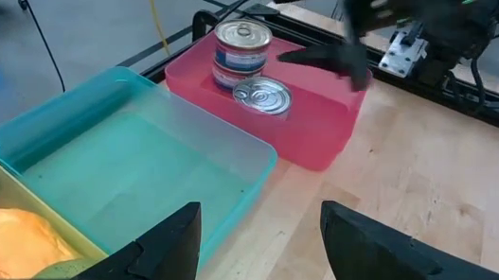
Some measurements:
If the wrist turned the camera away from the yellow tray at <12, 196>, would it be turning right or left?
right
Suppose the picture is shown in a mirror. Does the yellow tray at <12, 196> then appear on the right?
yes
